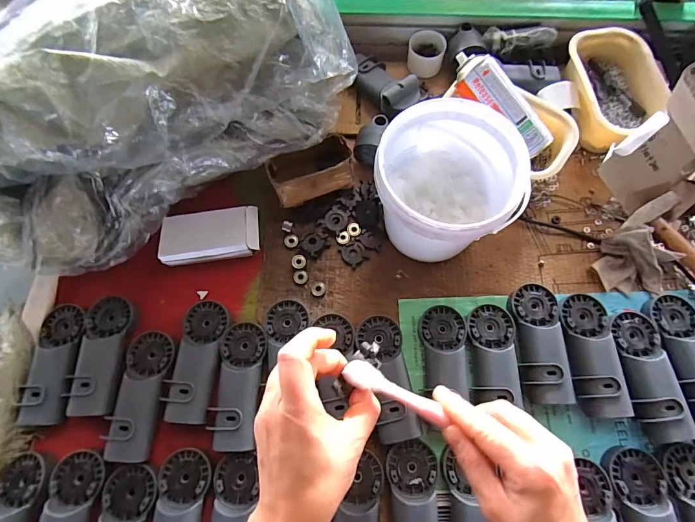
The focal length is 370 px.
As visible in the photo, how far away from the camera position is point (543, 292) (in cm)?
53.1

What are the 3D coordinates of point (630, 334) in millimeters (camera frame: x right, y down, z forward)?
(392, 102, 506)

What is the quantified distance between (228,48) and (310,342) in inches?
13.28

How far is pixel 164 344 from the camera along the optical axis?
53.6 centimetres

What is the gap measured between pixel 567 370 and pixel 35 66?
0.686 meters

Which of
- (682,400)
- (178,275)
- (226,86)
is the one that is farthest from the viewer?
(178,275)

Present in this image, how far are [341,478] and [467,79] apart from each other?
20.70 inches

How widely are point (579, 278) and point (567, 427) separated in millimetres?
212

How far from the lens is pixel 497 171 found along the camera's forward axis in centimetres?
50.2

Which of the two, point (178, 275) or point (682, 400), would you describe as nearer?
point (682, 400)

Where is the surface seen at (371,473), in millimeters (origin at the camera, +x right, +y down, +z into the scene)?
(30, 267, 471)

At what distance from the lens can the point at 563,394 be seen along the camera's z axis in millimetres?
466

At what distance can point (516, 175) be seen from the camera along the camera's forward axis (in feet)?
1.485

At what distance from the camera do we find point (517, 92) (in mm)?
521

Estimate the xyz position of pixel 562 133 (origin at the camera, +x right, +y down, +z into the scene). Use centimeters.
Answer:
(31.9, -18.9, 53.9)

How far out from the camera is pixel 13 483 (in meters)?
0.490

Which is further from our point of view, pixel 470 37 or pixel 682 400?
pixel 470 37

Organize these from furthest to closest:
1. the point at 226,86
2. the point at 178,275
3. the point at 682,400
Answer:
the point at 178,275
the point at 682,400
the point at 226,86

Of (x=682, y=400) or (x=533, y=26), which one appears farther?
(x=533, y=26)

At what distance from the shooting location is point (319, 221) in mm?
595

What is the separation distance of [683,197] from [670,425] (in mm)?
333

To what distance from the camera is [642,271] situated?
0.539 m

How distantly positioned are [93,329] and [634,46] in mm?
932
